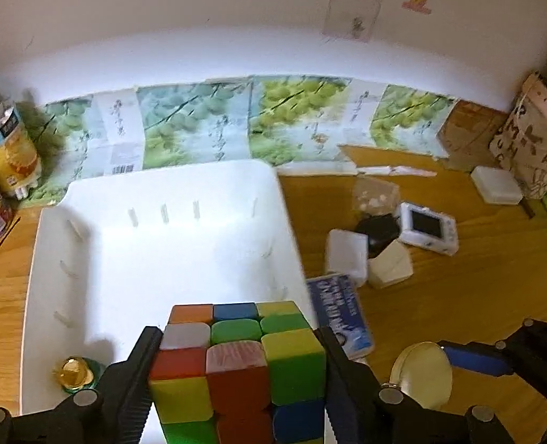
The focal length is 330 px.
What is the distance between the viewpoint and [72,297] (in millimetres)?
295

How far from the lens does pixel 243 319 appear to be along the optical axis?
0.384 ft

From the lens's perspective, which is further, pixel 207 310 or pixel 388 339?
pixel 388 339

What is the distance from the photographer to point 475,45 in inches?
15.59

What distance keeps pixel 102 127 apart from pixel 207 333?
42.5 cm

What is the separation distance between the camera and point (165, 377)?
8.3 cm

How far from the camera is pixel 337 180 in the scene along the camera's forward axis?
45.5 centimetres

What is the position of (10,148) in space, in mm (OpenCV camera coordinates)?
(-326, -103, 304)

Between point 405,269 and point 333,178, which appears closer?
point 405,269

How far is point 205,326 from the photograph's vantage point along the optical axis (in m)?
0.112

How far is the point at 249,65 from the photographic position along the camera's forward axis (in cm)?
39.8

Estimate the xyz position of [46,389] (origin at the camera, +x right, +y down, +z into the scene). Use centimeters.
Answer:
(-19.2, 14.1, 20.1)

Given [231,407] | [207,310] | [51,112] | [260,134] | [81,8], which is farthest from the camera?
[260,134]

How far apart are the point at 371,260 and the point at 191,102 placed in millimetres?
314

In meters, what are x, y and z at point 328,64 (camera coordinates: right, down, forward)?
(0.081, -0.220, 0.416)

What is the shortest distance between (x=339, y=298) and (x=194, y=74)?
327 mm

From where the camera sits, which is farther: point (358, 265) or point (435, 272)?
point (435, 272)

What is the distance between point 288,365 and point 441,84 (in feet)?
1.775

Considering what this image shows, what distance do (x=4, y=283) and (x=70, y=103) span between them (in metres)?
0.259

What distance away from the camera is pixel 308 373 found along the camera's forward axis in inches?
3.60

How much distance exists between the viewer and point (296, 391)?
0.090 metres

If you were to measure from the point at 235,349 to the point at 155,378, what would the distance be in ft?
0.089

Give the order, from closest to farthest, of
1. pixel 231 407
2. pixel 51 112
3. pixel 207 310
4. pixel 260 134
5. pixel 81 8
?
pixel 231 407 < pixel 207 310 < pixel 81 8 < pixel 51 112 < pixel 260 134
